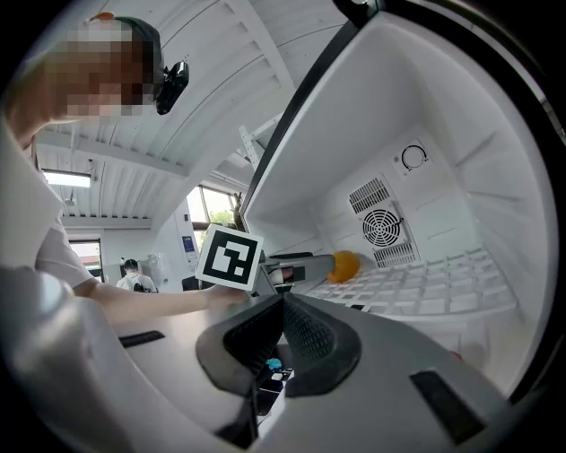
the surface at <359, 232> range from camera - 1.0 feet
the surface at <171, 173> depth estimate - 5.1 feet
depth to the surface at <229, 172> - 16.3 feet
the surface at <188, 176> z-depth - 6.0 feet
the surface at <274, 115>/the surface at <167, 179> closer to camera - The surface at <274, 115>
the surface at <193, 160> depth from viewpoint - 5.7 feet
